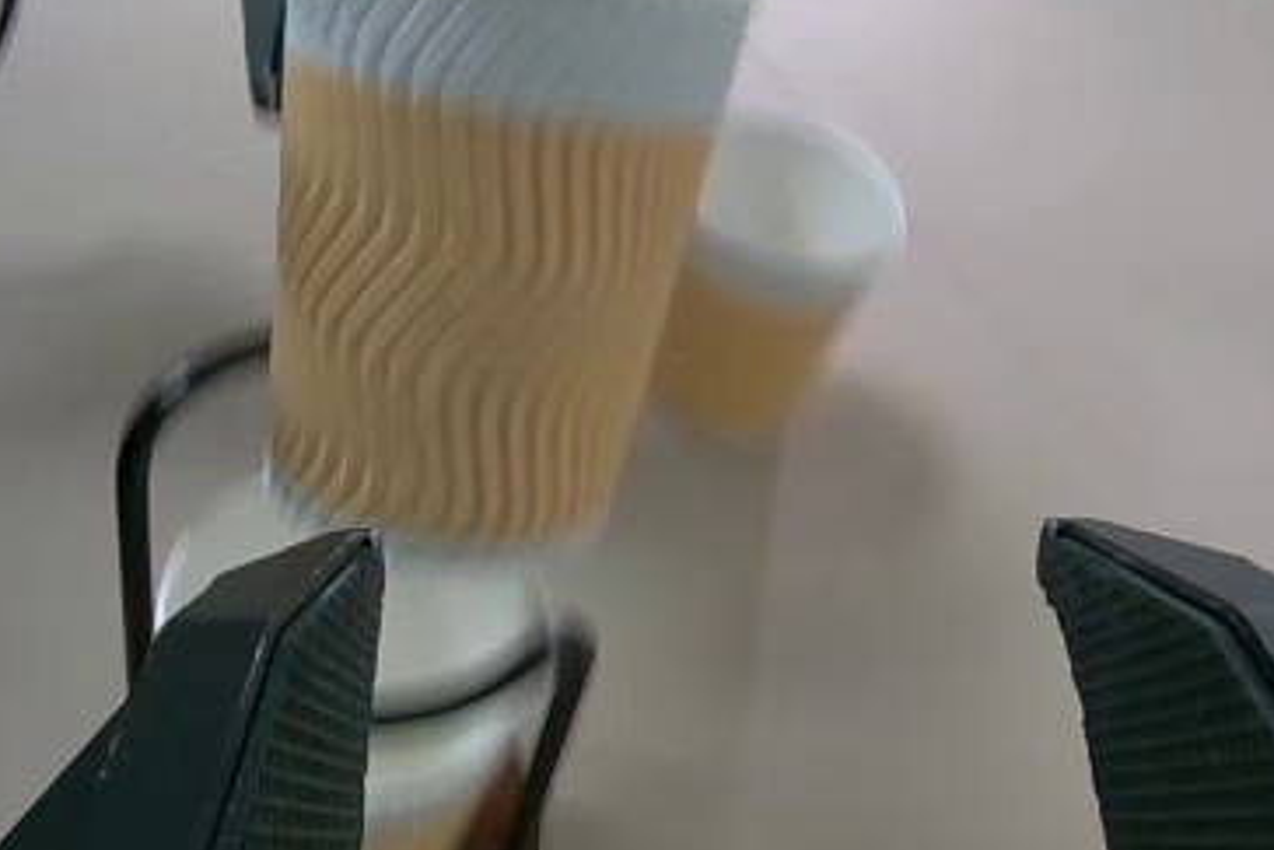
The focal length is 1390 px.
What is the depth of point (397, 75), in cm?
17.6
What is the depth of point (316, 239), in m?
0.194
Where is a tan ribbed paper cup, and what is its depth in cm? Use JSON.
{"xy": [505, 103], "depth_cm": 17.6}
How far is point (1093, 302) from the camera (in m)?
0.558
